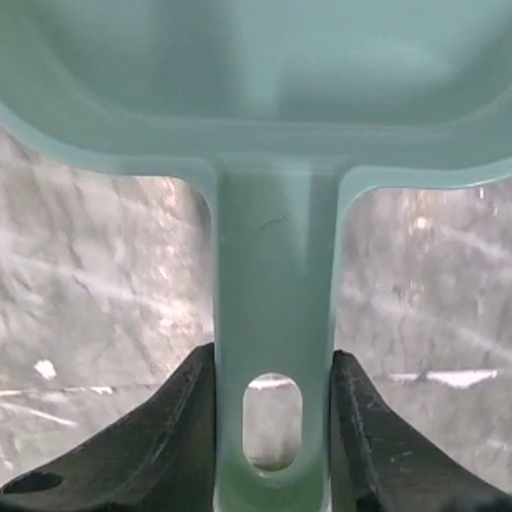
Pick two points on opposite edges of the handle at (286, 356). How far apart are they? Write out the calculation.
Actual size ≈ 2.4 cm
Endpoints: (216, 356), (331, 356)
Size in pixels = 331 - 216 = 115 px
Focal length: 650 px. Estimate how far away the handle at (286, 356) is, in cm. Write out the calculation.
Distance = focal length * actual size / size in pixels = 650 * 2.4 / 115 = 13.6 cm
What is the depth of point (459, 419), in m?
0.235
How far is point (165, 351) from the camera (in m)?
0.212
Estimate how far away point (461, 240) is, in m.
0.205
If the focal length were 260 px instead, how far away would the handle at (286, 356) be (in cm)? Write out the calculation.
Distance = focal length * actual size / size in pixels = 260 * 2.4 / 115 = 5.4 cm
